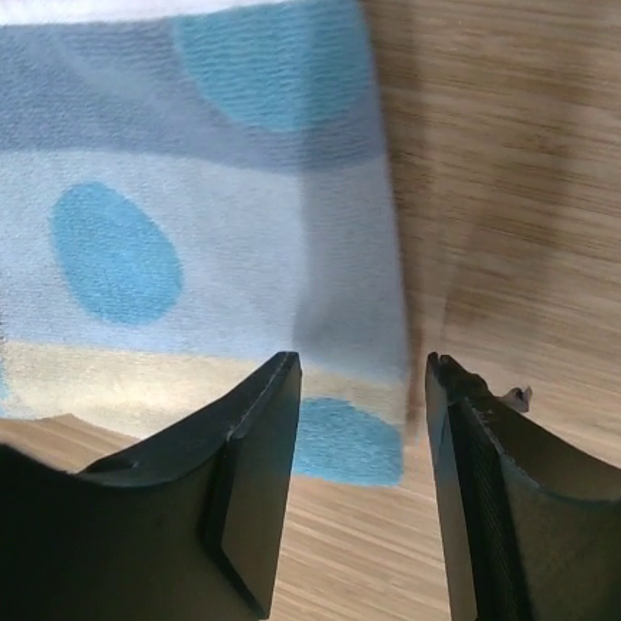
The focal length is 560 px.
<question>Does the ray from the fingers go within 4 centimeters of the towel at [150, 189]?
(A) Yes
(B) No</question>
<answer>B</answer>
<question>Robot, how far forward along the tool axis is the towel from your fingertips?
(A) 1.3 centimeters
(B) 2.2 centimeters
(C) 3.8 centimeters
(D) 0.8 centimeters</question>
<answer>C</answer>
